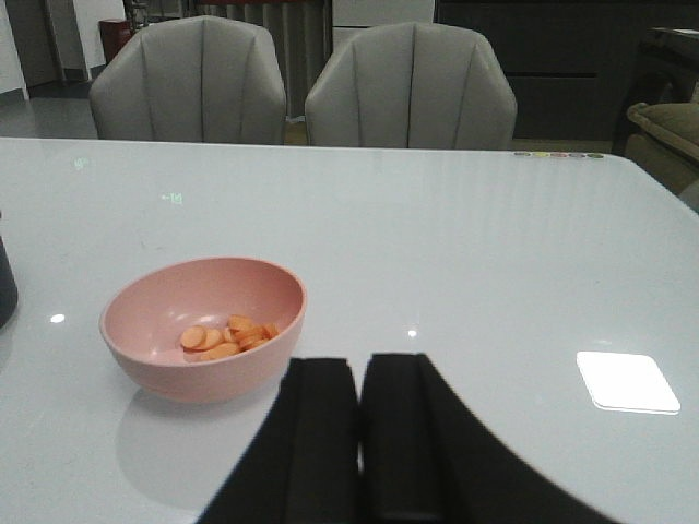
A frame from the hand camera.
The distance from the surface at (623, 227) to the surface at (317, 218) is 35 centimeters.
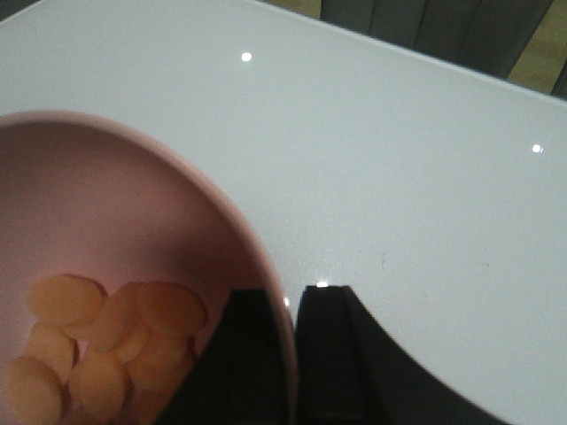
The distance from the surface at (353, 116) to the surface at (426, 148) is 9 centimeters.
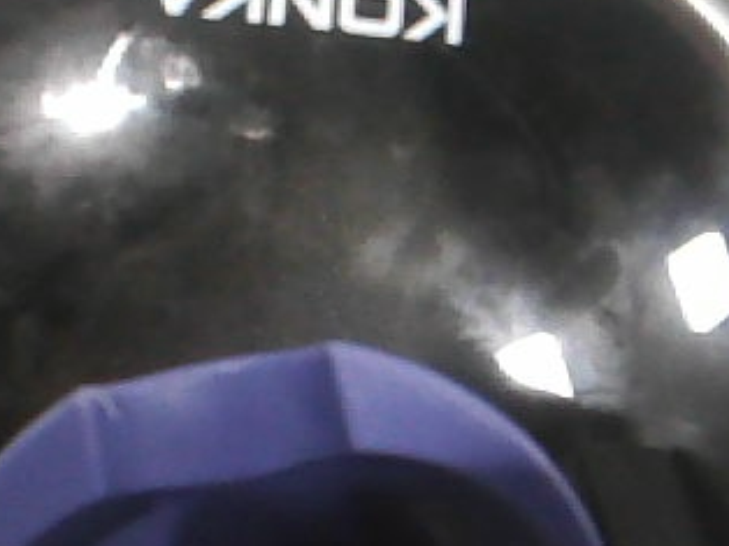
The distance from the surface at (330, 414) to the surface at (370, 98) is 9 centimeters.
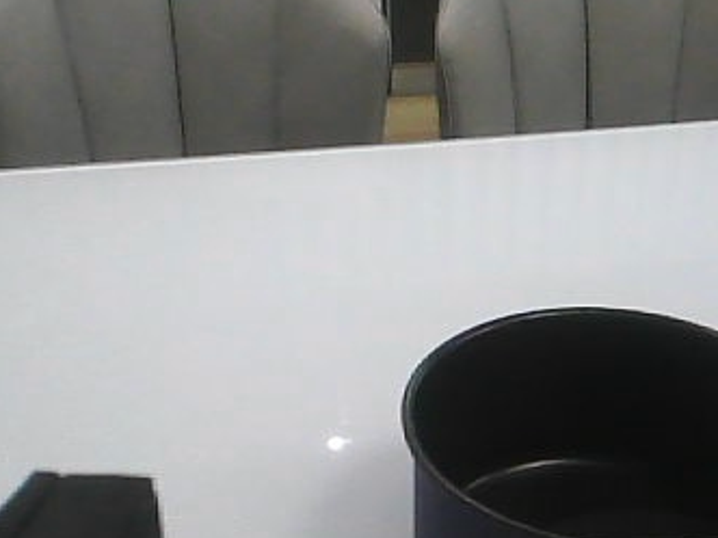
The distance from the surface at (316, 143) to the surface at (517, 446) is 87 centimeters.
